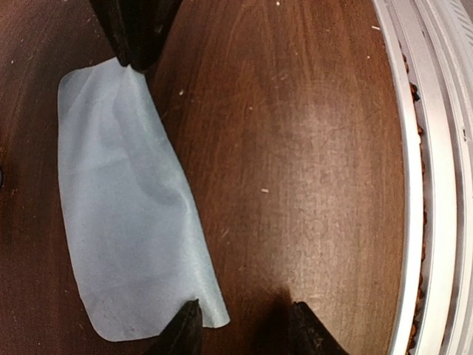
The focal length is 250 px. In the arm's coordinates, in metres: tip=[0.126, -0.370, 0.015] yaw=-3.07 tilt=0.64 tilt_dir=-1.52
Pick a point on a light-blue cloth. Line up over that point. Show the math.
Light-blue cloth: pixel (140, 257)
Spot straight below the gripper: (245, 309)
Gap right in the image ≈ -0.048 m
Gap up in the image ≈ 0.022 m
Image right, in the arm's axes = (cos(yaw), sin(yaw)) = (cos(-3.07), sin(-3.07)) = (-0.997, -0.072)
Image up, in the arm's axes = (-sin(yaw), cos(yaw)) = (0.072, -0.997)
Move = gap right × image right + gap up × image up = -0.048 × (-0.997, -0.072) + 0.022 × (0.072, -0.997) = (0.049, -0.018) m
Goal = tip + move = (0.126, -0.370) + (0.049, -0.018) = (0.175, -0.388) m
Length of the move = √(0.049² + (-0.018)²) = 0.052 m
Lined up before moving (within 0.02 m)? 0.052 ≥ 0.02, so no
